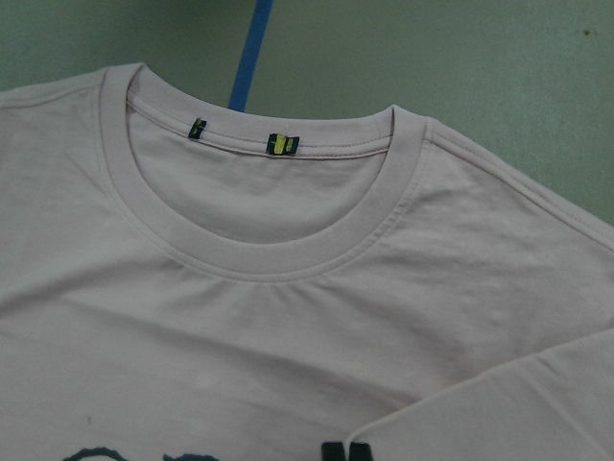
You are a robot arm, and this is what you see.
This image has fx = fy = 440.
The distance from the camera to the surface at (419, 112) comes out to twenty-four centimetres.
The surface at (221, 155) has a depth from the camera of twenty-five centimetres.
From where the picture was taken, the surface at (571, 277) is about twenty-one centimetres away.
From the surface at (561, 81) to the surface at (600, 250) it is nine centimetres.
